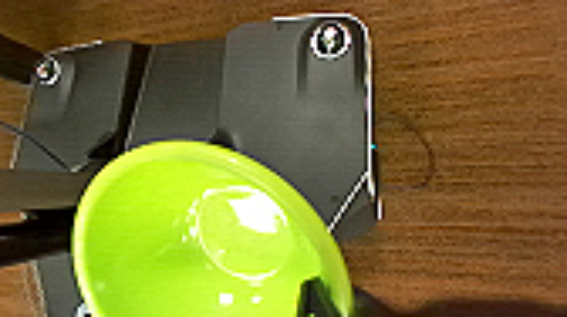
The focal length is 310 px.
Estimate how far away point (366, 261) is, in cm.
63.6
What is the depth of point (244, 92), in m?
0.486
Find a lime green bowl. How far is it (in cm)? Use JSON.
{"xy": [204, 241], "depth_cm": 16.9}
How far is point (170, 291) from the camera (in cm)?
15.2
